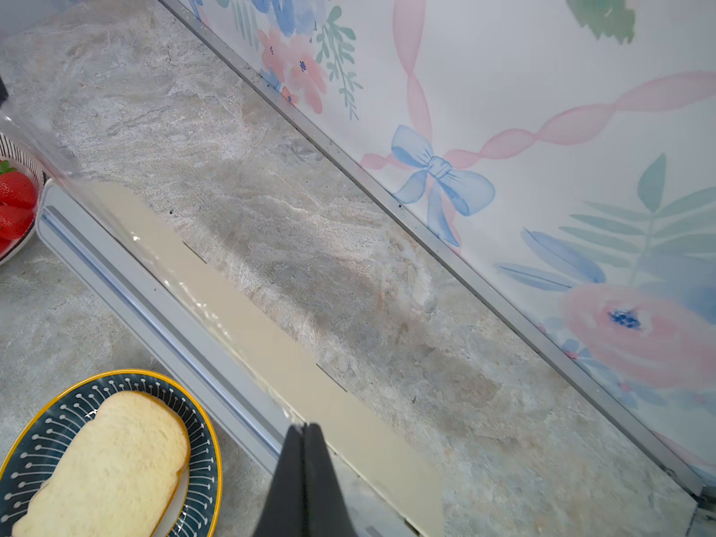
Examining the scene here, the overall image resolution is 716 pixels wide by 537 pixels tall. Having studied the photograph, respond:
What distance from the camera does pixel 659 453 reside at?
473mm

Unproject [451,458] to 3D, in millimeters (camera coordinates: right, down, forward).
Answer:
(109, 214, 385)

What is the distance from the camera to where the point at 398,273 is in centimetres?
44.0

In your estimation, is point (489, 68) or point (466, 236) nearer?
point (489, 68)

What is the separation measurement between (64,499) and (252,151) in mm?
426

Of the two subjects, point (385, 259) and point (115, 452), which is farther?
point (385, 259)

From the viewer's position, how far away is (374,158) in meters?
0.471

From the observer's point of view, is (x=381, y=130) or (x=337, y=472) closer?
(x=337, y=472)

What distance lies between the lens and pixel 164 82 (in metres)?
0.439

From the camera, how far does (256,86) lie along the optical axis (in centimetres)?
48.5

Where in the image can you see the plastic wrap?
(184, 292)

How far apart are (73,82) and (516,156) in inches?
24.64

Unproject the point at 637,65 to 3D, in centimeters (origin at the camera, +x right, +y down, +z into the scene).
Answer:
(19.8, -13.7, 25.2)

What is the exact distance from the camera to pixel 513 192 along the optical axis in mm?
373

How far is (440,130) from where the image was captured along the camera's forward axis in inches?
14.83

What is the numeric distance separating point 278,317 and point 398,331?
160 millimetres

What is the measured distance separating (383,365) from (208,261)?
26.1 cm

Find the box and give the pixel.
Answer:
(253, 335)

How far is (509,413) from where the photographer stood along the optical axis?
0.423m
